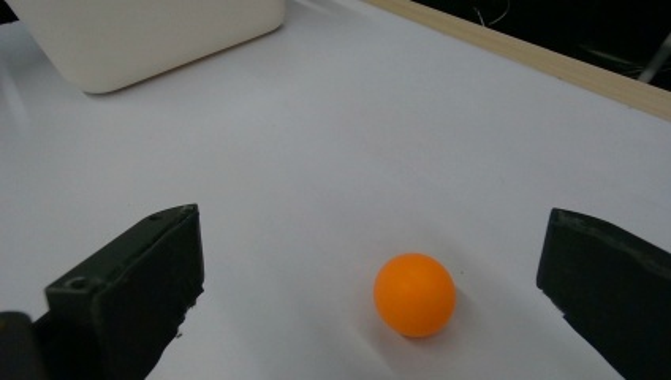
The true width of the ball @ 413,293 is 3.9 cm.
